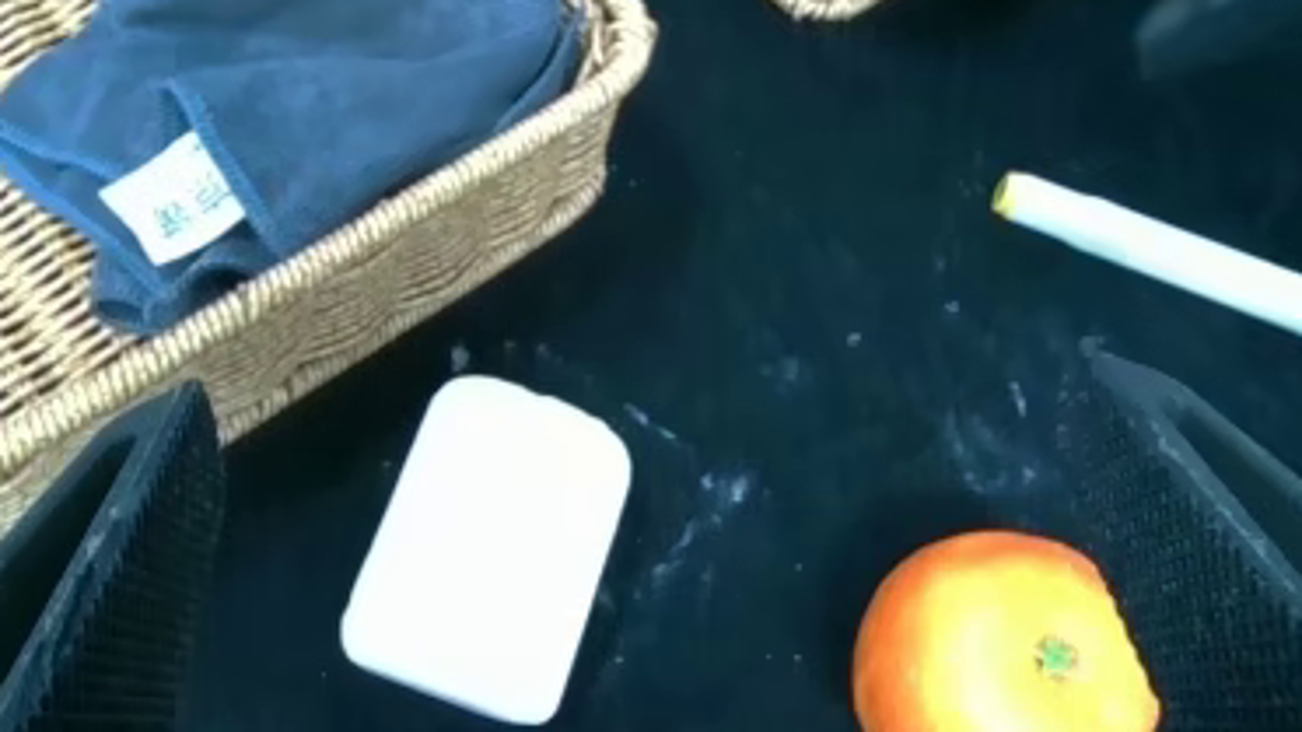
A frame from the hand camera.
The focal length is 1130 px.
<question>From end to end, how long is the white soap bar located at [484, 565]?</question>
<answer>0.085 metres</answer>
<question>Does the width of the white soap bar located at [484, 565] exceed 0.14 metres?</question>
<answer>no</answer>
